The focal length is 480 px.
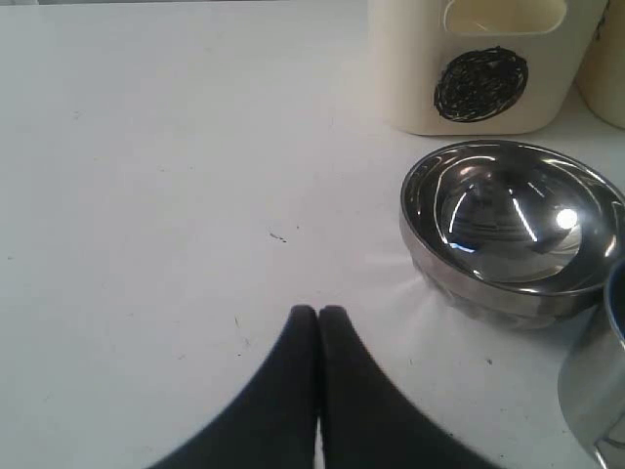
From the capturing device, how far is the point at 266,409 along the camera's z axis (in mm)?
73

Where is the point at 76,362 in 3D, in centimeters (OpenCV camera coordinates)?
(-12.1, 7.7, 25.2)

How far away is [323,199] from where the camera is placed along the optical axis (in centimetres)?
34.6

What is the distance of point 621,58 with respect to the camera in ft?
1.216

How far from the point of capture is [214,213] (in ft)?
1.107

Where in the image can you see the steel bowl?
[513,230]

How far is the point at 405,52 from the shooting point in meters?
0.343

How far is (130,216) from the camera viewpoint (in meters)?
0.336

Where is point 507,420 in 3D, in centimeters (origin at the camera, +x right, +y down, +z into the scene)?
(9.1, 9.6, 22.5)

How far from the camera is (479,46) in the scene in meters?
0.332

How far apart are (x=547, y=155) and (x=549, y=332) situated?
0.097 metres

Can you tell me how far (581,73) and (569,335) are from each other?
0.267 m

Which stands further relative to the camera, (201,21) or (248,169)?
(201,21)

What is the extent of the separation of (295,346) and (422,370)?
17.1cm

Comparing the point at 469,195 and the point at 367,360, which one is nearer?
the point at 367,360

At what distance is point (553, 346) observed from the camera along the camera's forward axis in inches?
9.98

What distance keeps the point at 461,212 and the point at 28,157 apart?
0.339m

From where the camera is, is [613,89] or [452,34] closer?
[452,34]
